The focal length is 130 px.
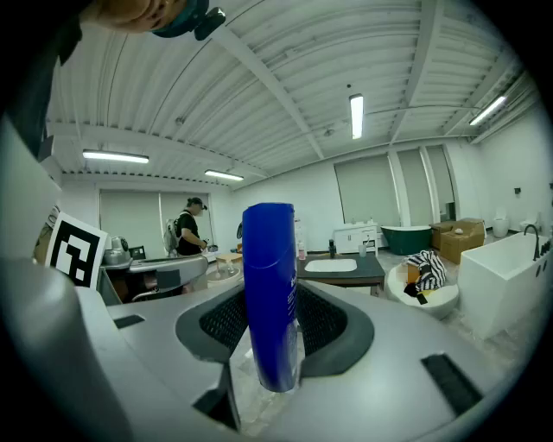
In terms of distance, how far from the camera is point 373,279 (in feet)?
2.30

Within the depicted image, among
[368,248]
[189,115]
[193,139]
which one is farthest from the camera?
[368,248]

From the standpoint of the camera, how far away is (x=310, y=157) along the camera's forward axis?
344.1 centimetres

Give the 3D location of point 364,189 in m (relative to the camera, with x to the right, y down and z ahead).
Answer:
(2.295, -0.758, 3.010)

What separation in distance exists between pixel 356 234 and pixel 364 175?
1.59 metres

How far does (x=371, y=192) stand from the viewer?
9.566ft

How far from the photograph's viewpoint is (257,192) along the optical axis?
4.61 metres

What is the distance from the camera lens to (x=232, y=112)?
1.56 m

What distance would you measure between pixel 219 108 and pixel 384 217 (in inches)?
161.21

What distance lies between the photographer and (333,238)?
347.0 cm

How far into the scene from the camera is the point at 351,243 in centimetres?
279.2

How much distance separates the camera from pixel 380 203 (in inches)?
111.09

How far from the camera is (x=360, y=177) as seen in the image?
119.35 inches

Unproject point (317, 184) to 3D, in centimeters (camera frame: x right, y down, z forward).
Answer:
(117.8, -98.3, 360.5)

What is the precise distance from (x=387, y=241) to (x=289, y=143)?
319.0 centimetres

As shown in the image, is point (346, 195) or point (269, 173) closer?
point (346, 195)

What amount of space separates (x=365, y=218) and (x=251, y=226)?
3773mm

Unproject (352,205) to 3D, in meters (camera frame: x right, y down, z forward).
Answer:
(2.032, -0.332, 3.182)

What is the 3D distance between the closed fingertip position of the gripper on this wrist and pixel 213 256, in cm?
472.7

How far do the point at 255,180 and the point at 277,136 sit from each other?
2.26m

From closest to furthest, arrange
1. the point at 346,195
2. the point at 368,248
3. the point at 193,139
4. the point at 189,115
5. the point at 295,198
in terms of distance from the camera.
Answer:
the point at 189,115 → the point at 193,139 → the point at 368,248 → the point at 346,195 → the point at 295,198

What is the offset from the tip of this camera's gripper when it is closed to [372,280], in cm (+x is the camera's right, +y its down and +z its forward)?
(64.9, 36.7, 60.0)

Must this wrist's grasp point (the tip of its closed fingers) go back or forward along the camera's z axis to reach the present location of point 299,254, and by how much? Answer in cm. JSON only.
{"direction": "forward", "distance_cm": 120.5}

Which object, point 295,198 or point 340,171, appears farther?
point 295,198

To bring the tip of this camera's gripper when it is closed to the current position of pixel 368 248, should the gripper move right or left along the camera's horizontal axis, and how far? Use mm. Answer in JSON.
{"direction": "right", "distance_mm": 2126}

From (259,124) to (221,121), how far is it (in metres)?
0.64
